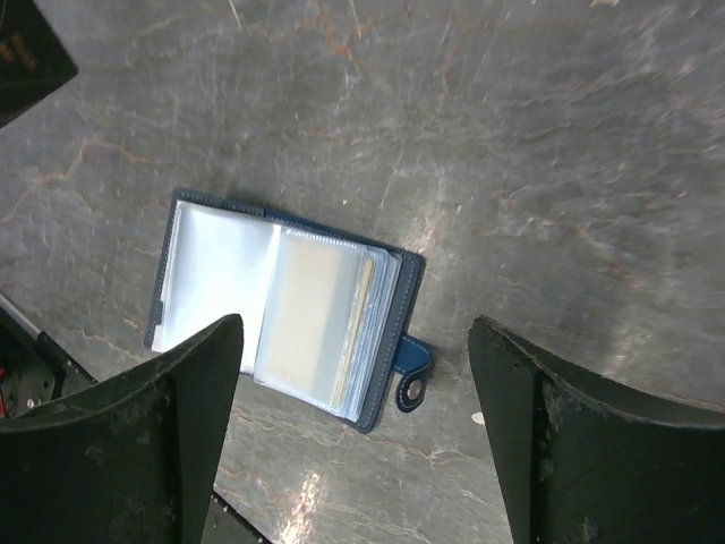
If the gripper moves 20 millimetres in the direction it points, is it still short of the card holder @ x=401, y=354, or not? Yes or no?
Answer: Yes.
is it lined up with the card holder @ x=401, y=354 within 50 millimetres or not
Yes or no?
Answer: No.
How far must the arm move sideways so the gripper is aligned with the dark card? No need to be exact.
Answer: 122 millimetres left.
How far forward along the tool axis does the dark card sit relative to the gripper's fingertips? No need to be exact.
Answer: 90 millimetres.
